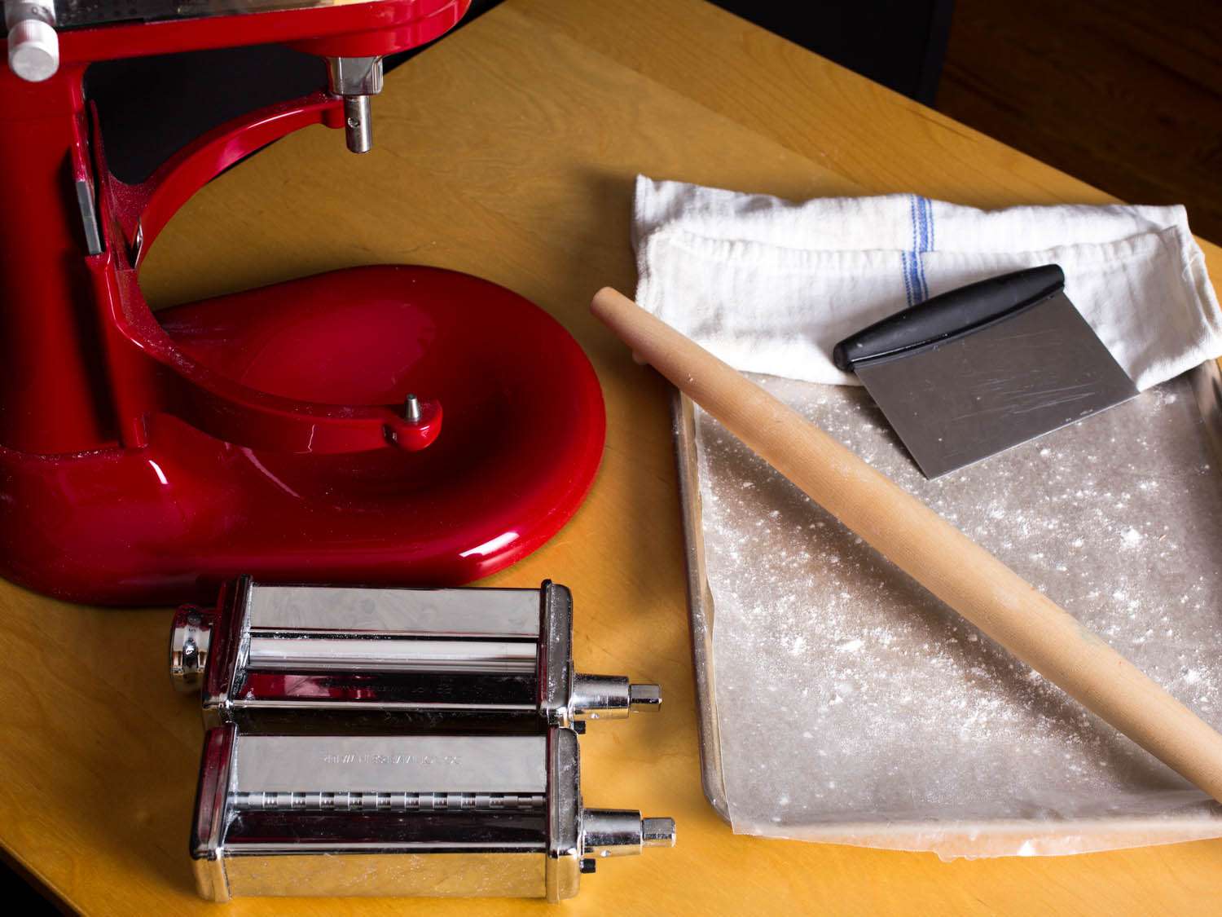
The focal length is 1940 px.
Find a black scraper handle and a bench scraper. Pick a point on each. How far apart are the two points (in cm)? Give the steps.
Black scraper handle: at (950, 315), depth ~ 120.6 cm
Bench scraper: at (984, 369), depth ~ 119.3 cm
Difference in the image plane ~ 3.9 cm
Depth difference = 120.6 - 119.3 = 1.3 cm
Distance = sqrt(difference in the image plane**2 + depth difference**2) = sqrt(3.9**2 + 1.3**2) = 4.1 cm
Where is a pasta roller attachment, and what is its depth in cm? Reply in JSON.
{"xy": [403, 816], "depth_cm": 95.2}
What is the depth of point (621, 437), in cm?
117.1
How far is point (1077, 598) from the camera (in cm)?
110.5
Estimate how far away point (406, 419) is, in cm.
99.7
